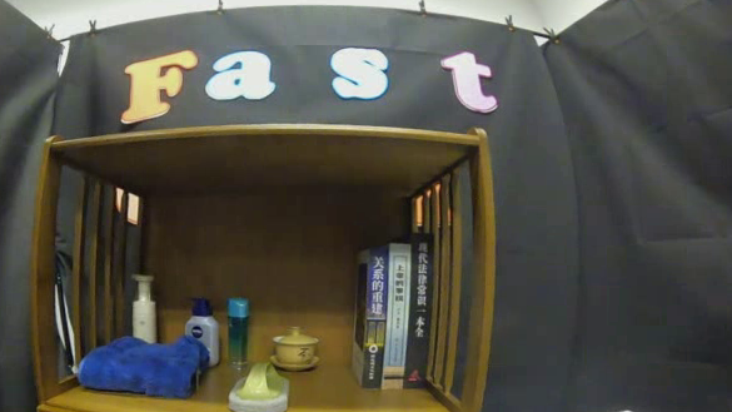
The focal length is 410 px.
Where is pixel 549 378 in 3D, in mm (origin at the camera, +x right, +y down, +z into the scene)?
(676, 625, 1207)

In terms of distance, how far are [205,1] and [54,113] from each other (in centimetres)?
88.9

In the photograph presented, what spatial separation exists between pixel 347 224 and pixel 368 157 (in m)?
0.295

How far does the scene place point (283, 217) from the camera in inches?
33.14

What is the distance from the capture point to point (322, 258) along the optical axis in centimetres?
83.2

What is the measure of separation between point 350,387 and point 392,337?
118mm

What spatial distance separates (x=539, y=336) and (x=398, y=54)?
126.0 cm

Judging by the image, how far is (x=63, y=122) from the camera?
130.6 cm

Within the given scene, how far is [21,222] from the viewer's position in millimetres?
1042

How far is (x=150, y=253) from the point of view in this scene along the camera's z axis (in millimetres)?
785

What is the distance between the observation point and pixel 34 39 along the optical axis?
1151 mm

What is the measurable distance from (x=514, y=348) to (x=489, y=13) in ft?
5.414

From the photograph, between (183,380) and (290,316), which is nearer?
(183,380)

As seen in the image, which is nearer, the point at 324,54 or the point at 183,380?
the point at 183,380

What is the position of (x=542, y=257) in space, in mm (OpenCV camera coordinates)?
(615, 167, 1319)

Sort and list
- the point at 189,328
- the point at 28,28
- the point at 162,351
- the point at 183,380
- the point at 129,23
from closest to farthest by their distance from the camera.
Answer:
the point at 183,380, the point at 162,351, the point at 189,328, the point at 28,28, the point at 129,23

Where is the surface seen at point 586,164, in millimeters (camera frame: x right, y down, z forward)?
(867, -231, 1439)

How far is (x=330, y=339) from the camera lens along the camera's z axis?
0.797m

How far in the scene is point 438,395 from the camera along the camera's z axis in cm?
55.2

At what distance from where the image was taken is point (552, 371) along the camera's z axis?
3.986 ft

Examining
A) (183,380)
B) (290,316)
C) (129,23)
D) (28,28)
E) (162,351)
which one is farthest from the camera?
(129,23)

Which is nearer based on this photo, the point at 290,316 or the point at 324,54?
the point at 290,316

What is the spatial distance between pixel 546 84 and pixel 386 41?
673 millimetres
